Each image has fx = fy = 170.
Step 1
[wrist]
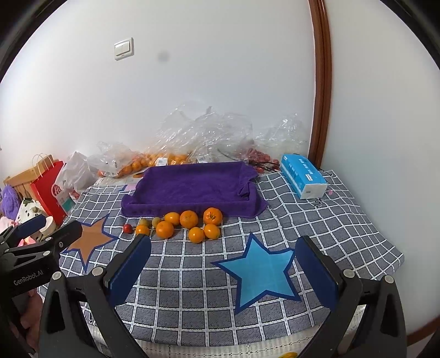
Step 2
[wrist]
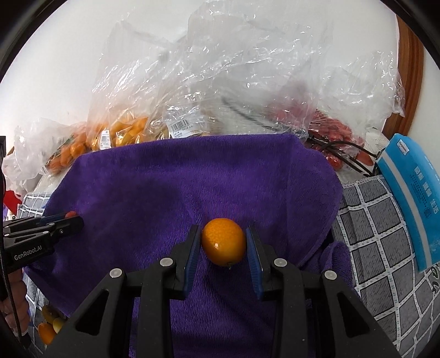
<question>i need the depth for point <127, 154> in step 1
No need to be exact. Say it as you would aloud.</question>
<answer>Fifty-four centimetres</answer>
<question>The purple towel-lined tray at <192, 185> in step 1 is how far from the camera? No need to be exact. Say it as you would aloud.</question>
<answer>Fifty-two centimetres</answer>
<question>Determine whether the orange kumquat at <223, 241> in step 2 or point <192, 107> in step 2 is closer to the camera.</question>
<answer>The orange kumquat at <223, 241> in step 2</answer>
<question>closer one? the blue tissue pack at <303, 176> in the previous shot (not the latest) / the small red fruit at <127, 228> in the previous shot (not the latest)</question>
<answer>The small red fruit</answer>
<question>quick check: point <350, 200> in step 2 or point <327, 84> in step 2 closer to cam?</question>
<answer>Point <350, 200> in step 2</answer>
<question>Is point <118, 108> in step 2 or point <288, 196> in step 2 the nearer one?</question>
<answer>Point <288, 196> in step 2</answer>
